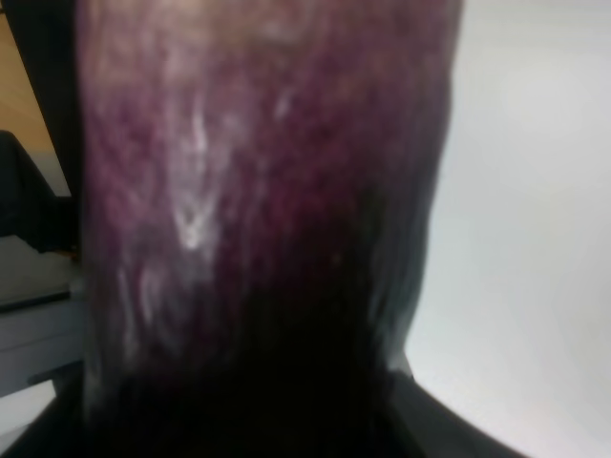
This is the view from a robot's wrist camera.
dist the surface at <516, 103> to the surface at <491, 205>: 4.9 centimeters
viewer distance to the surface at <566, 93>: 26.1 centimeters
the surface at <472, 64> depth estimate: 27.9 centimeters
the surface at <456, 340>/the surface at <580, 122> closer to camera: The surface at <580, 122>
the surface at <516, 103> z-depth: 27.2 centimeters
